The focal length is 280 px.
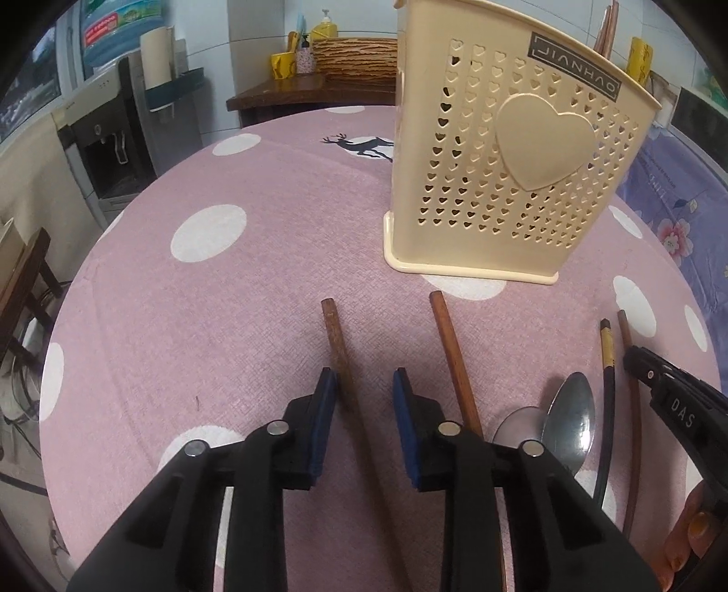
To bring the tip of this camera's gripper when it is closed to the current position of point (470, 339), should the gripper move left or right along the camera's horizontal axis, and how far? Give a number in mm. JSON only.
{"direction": "right", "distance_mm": 58}

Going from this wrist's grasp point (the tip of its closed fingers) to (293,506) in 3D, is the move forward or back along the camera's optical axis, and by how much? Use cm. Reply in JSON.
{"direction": "back", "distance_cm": 3.7}

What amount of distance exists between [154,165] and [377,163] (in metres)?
0.691

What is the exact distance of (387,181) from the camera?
236mm

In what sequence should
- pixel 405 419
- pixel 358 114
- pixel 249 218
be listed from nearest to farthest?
pixel 405 419, pixel 249 218, pixel 358 114

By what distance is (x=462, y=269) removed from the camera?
16.8 cm

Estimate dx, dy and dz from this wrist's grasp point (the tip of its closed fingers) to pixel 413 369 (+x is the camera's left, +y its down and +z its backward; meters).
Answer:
(-0.024, -0.003, -0.004)

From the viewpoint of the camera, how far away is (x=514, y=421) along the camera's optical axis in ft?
0.345

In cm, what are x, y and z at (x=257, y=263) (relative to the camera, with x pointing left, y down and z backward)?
(7.0, -2.8, -17.2)

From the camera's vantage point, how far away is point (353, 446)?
111mm

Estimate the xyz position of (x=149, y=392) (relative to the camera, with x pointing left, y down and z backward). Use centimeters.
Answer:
(12.0, 4.9, -11.7)

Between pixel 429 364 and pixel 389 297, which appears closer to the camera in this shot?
pixel 429 364

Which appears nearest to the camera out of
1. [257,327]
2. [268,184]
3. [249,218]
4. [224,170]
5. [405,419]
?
[405,419]

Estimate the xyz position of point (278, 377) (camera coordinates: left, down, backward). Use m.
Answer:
(0.042, 0.035, -0.129)

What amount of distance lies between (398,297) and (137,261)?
0.213 metres

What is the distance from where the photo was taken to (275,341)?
14.1 cm

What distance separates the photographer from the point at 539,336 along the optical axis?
0.147 meters

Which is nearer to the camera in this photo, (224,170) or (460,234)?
(460,234)

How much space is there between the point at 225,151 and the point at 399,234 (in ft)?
0.949

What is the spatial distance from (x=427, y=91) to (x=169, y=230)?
22.6cm

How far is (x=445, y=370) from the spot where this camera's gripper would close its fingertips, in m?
0.041

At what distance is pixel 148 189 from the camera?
0.807 ft

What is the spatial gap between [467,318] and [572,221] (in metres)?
0.091

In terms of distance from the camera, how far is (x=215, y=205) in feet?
0.704

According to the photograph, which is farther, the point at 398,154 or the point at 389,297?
the point at 389,297

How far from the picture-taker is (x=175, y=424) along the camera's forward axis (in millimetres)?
109

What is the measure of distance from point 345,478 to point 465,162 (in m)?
0.149
